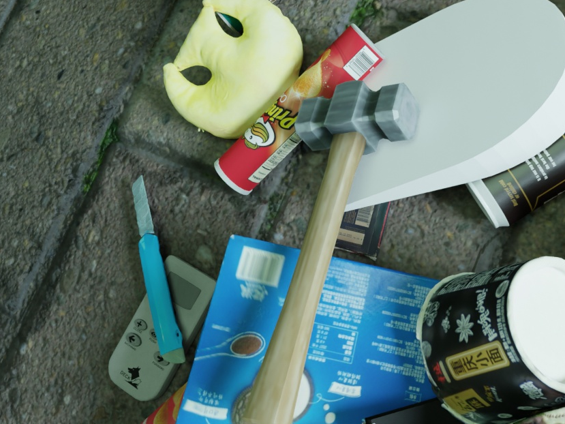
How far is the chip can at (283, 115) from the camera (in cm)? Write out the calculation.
Edge pixels: (369, 39), (225, 183)
Actual span parallel to the image plane ≈ 22.1 cm
Span in the image = √((369 - 225)² + (183 - 39)²) = 204 px
Focal length ≈ 630 px
Distance = focal length · actual span / span in the image = 630 · 22.1 / 204 = 68.2 cm
